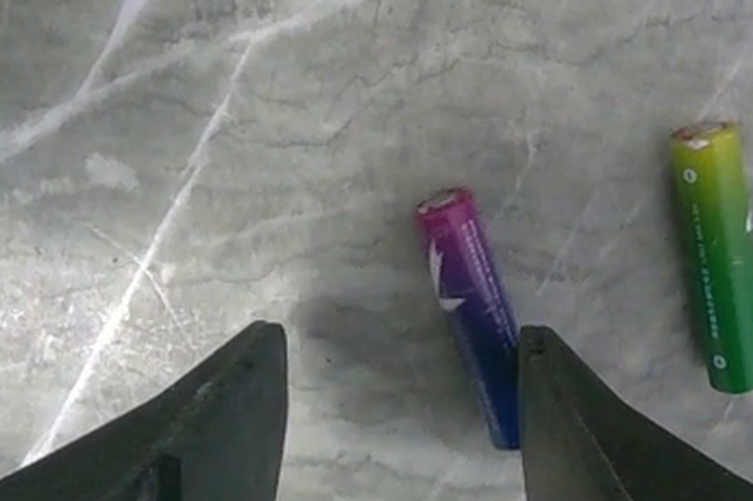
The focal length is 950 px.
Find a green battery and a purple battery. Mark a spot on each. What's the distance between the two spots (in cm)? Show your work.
Green battery: pixel (706, 142), depth ≈ 14.2 cm
Purple battery: pixel (471, 292), depth ≈ 15.2 cm
Offset in the image plane ≈ 4.2 cm
Depth offset = 15.2 - 14.2 = 1.0 cm
Distance = sqrt(offset in the image plane^2 + depth offset^2) = sqrt(4.2^2 + 1.0^2) = 4.3 cm
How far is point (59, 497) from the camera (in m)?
0.080
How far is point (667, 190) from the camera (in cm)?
15.3
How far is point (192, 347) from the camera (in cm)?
16.2
